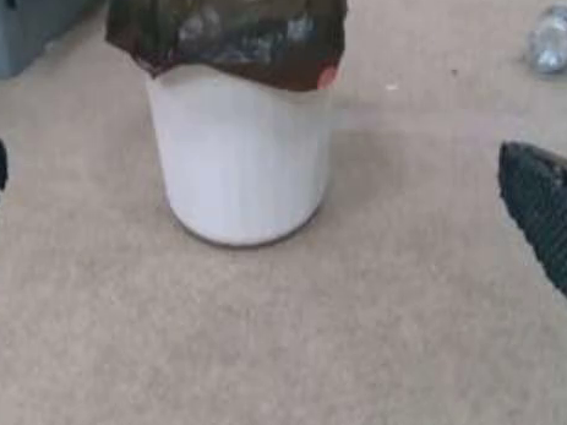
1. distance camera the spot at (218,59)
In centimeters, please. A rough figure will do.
About 56 centimeters.
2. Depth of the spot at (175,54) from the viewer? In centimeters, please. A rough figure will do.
57 centimeters, roughly.
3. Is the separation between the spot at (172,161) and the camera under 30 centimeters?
no
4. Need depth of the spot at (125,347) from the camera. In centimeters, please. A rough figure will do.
Maybe 60 centimeters.
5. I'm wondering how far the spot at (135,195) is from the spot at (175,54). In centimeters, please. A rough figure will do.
Best guess: 25 centimeters.
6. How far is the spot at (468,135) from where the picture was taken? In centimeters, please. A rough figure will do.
It's about 84 centimeters away.
